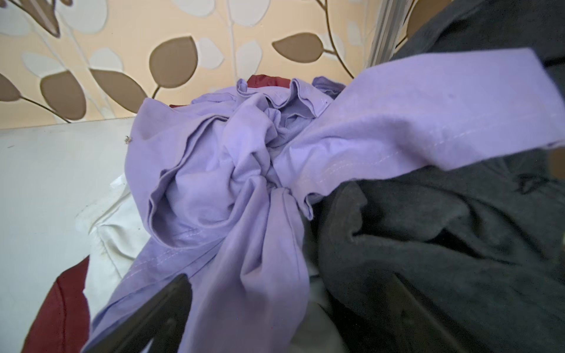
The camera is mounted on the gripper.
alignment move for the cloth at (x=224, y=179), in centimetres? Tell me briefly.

Approximately 5.1cm to the left and 0.7cm up.

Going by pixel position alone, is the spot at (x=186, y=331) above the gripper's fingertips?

No.

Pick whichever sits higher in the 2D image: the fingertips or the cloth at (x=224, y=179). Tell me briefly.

The cloth at (x=224, y=179) is higher in the 2D image.

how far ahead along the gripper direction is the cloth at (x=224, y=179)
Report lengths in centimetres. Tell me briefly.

Approx. 8.5cm.

